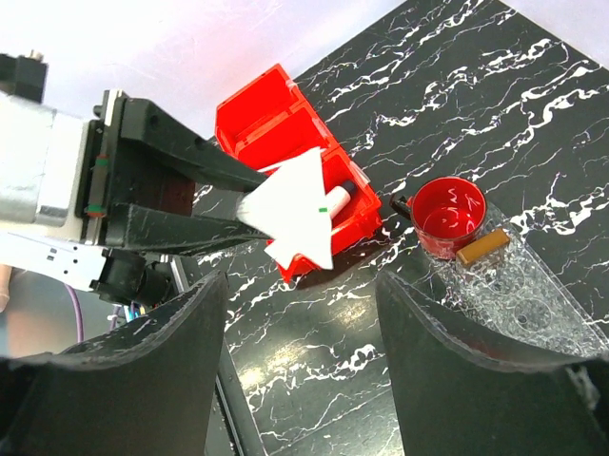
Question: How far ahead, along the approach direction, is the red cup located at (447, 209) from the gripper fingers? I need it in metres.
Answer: Approx. 0.282 metres.

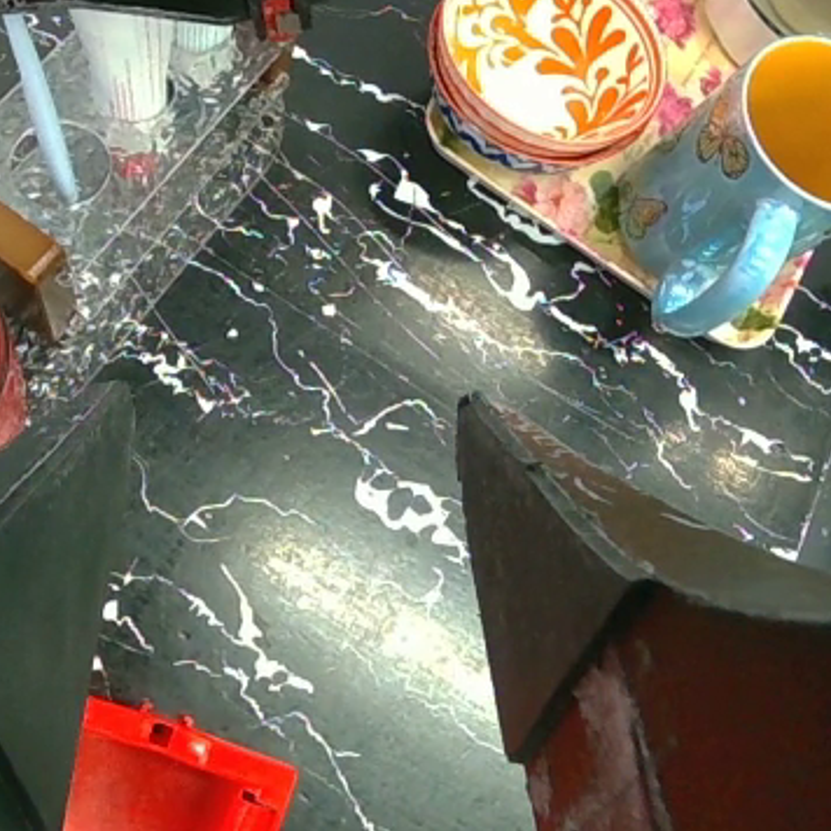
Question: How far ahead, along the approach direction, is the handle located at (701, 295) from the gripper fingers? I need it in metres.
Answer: Approx. 0.177 metres.

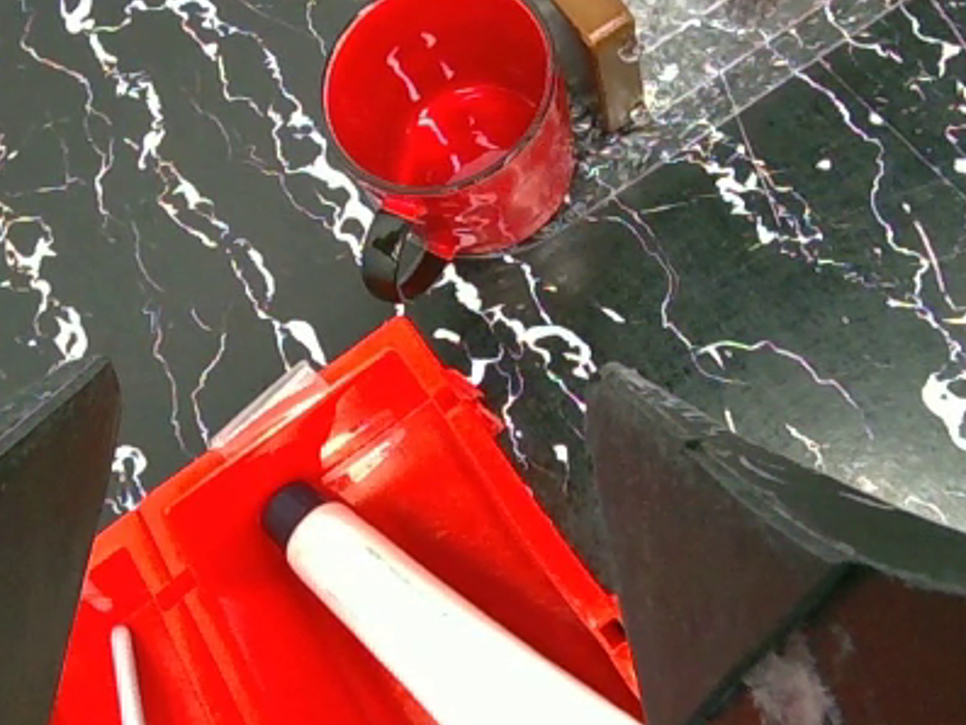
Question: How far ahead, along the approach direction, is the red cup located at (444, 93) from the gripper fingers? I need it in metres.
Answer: Approx. 0.242 metres.

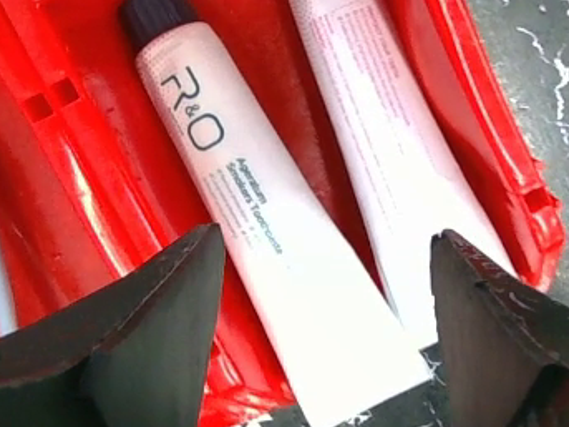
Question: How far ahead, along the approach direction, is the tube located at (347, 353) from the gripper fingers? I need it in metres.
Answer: Approx. 0.014 metres.

